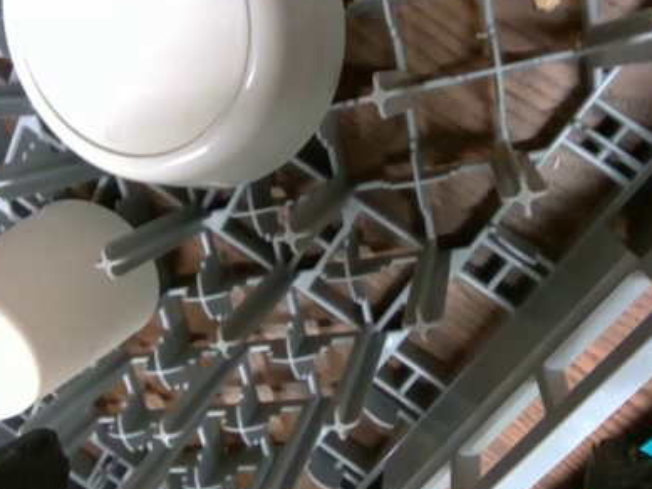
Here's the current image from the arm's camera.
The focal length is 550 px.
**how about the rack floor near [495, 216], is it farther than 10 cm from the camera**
Yes

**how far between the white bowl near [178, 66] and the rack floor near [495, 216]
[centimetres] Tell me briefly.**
14.5 cm

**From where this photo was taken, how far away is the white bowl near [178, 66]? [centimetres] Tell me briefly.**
17.0 cm.

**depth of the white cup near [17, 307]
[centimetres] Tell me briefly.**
It's roughly 19.7 cm from the lens.

